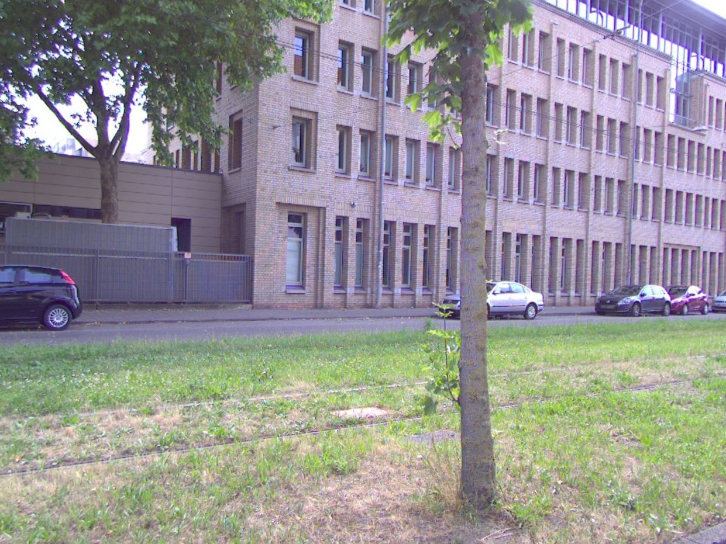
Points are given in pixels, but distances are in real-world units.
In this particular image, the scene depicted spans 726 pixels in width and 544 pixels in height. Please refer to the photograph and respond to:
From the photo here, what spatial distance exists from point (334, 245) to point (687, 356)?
1469 cm

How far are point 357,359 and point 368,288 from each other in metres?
15.3

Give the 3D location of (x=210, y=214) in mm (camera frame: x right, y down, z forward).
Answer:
(-6276, -2286, 23134)

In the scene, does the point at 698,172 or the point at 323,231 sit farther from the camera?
the point at 698,172

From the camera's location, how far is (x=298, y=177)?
866 inches

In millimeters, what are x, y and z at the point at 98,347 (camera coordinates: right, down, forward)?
(-4308, 1187, 8965)

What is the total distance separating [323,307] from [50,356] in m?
13.3

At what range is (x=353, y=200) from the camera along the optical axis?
23759 mm

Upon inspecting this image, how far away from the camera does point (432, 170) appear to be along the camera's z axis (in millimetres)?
26855

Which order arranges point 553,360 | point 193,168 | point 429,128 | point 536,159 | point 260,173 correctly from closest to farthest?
point 429,128 < point 553,360 < point 260,173 < point 193,168 < point 536,159

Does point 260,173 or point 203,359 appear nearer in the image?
point 203,359

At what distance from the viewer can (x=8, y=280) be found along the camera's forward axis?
12257mm

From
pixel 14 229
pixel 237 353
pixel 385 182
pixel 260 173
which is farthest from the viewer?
pixel 385 182

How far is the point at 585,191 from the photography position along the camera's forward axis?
33556 mm

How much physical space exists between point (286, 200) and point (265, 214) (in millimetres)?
1231

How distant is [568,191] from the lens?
108 ft

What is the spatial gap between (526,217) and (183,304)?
18.7m

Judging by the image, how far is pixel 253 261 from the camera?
20888 millimetres

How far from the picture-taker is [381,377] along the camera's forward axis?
779 centimetres

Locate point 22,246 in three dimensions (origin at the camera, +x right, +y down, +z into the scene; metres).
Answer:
(-10.24, -0.74, 16.35)

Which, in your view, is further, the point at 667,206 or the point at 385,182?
the point at 667,206

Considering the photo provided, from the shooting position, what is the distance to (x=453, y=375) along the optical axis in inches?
319

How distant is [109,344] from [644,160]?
118 ft
